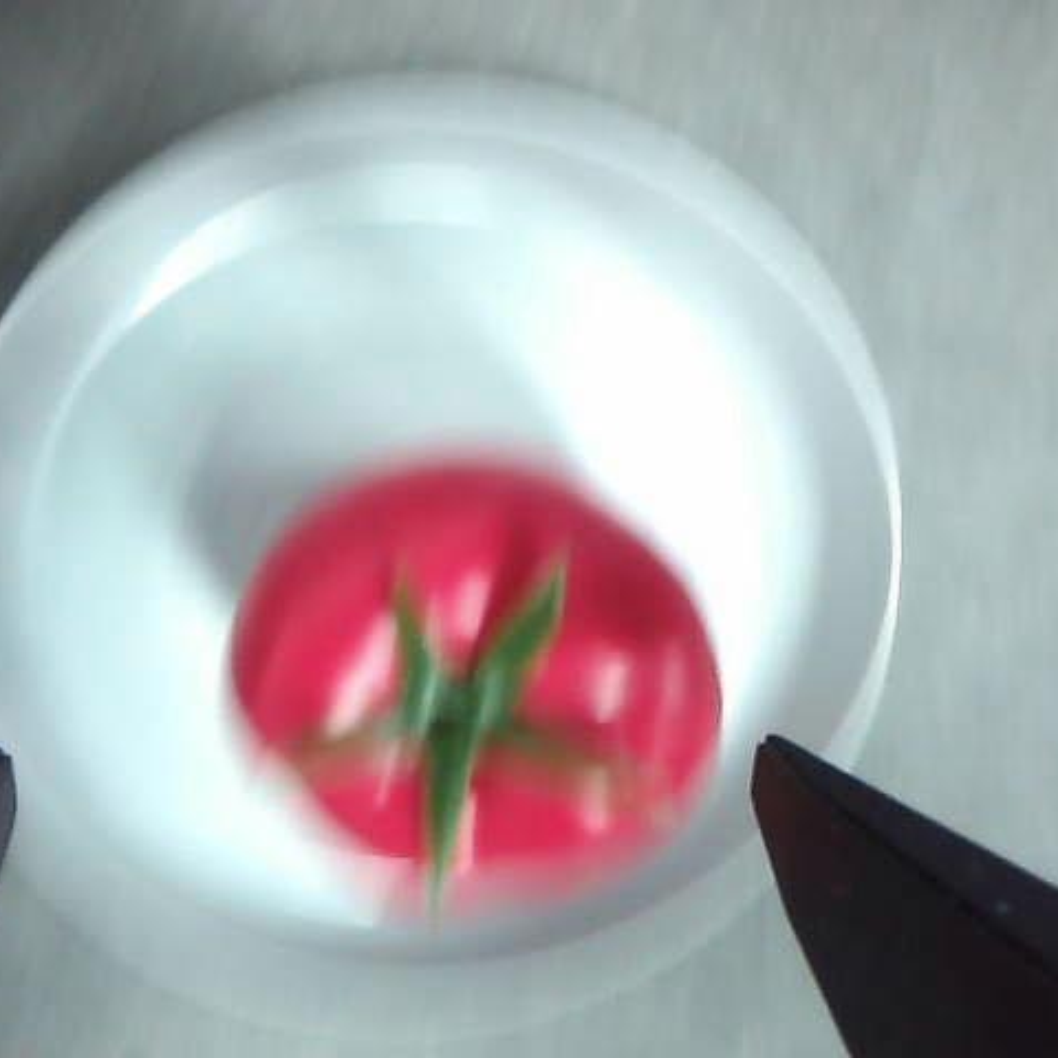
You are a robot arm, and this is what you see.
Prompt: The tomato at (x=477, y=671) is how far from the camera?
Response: ~15.2 cm.

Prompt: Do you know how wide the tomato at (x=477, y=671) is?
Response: ~7.9 cm.

